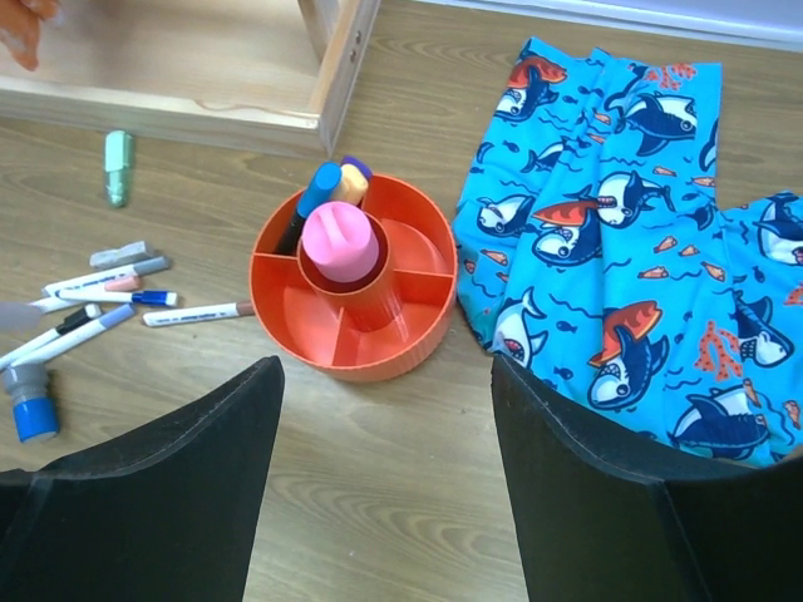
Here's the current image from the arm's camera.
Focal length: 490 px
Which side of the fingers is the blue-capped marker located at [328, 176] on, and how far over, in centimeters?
Approximately 4.1 cm left.
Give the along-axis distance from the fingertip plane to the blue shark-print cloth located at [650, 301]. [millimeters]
154 mm ahead.
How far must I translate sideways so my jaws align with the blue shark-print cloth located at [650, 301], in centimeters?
About 19.0 cm right.
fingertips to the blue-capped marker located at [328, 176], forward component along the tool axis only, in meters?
Approximately 0.180 m.
